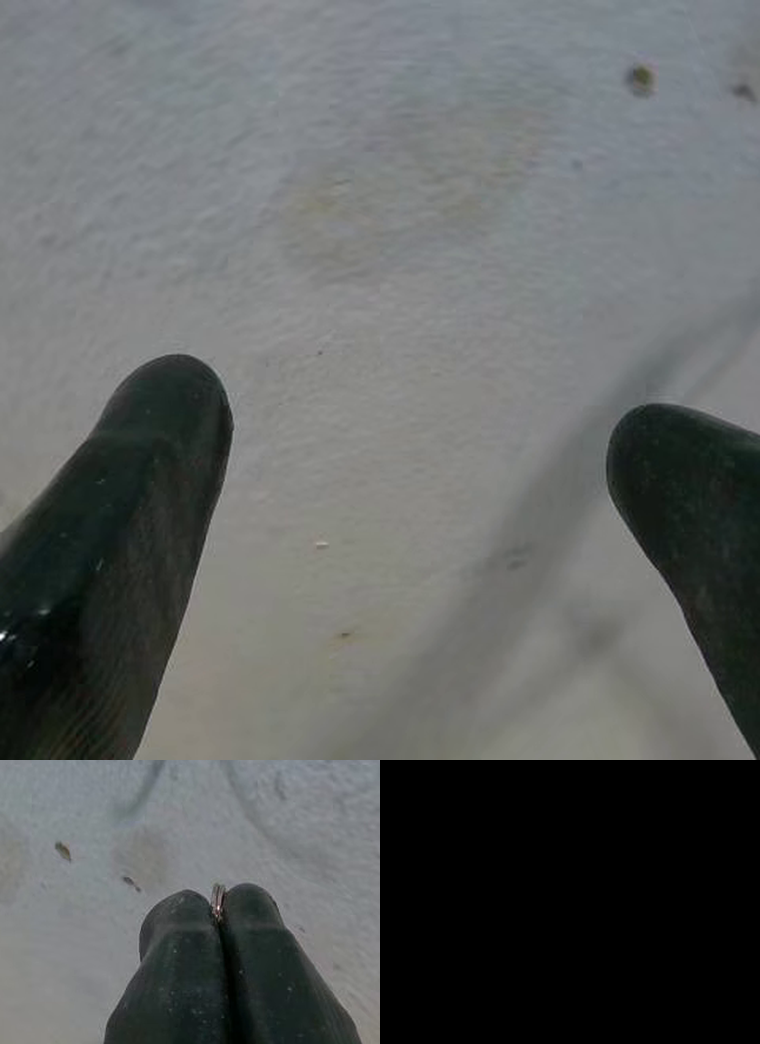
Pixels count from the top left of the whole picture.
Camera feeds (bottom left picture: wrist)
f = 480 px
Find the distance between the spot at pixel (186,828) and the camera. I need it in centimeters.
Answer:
Approx. 16.1 cm.
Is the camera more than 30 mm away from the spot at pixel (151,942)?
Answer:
Yes.
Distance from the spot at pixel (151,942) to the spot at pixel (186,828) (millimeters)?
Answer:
Approx. 84 mm.
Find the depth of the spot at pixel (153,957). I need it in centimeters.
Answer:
Approx. 7.3 cm.
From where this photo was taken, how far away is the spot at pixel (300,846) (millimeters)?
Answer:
Approx. 142 mm.
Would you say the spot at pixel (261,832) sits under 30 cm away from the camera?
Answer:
Yes.
